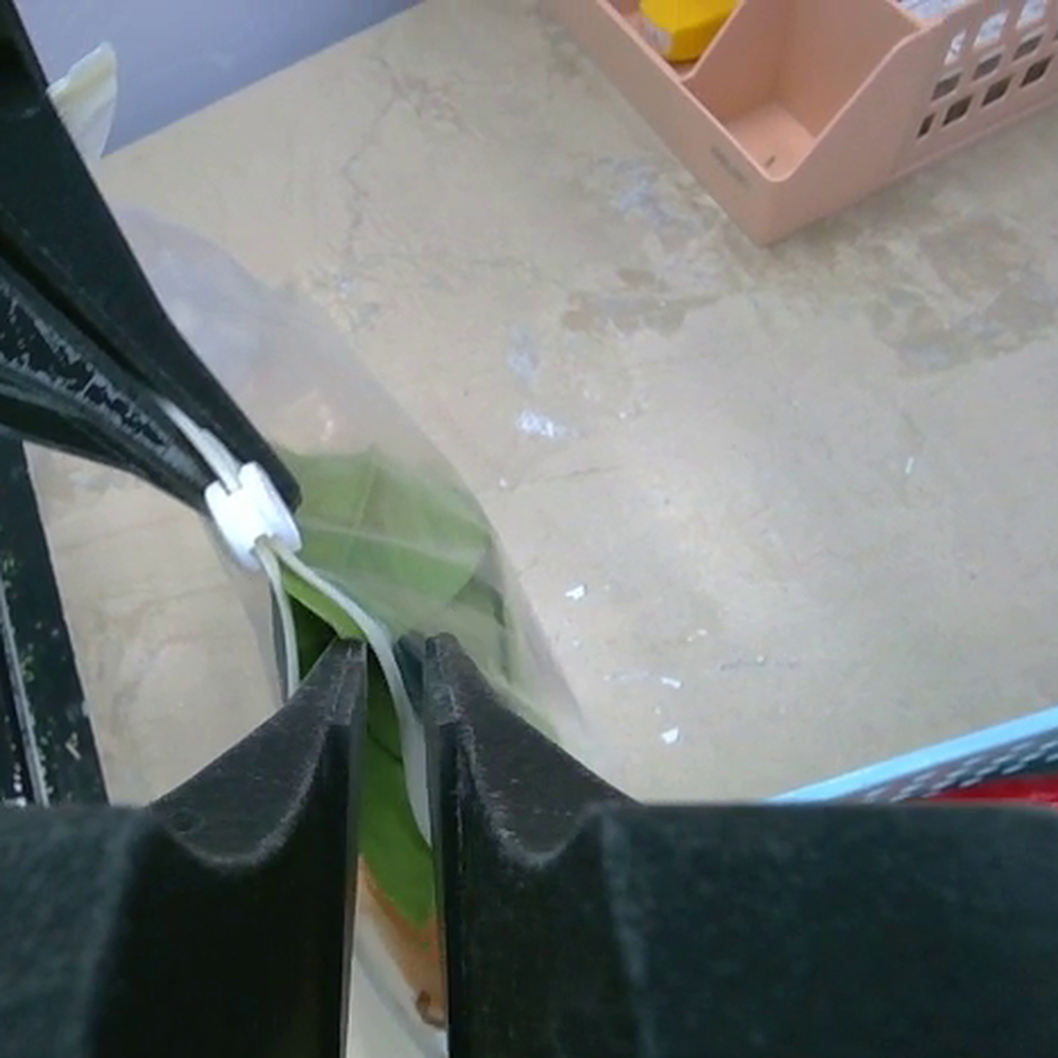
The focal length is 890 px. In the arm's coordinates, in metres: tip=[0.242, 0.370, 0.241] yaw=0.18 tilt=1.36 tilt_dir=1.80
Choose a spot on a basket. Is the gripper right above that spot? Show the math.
Basket: at (816, 100)
Going straight down, the gripper lands at: (393, 650)
Error right in the picture ≈ 0.170 m
Error up in the picture ≈ 0.345 m
Picture right, in the arm's axes = (cos(yaw), sin(yaw)) = (cos(0.18), sin(0.18)) = (0.984, 0.179)
Picture up, in the arm's axes = (-sin(yaw), cos(yaw)) = (-0.179, 0.984)
Move = error right × picture right + error up × picture up = 0.170 × (0.984, 0.179) + 0.345 × (-0.179, 0.984) = (0.106, 0.370) m
Target = tip + move = (0.242, 0.370) + (0.106, 0.370) = (0.348, 0.740) m
Distance to move = √(0.106² + 0.370²) = 0.385 m
Lined up (within 0.02 m)? 0.385 ≥ 0.02, so no
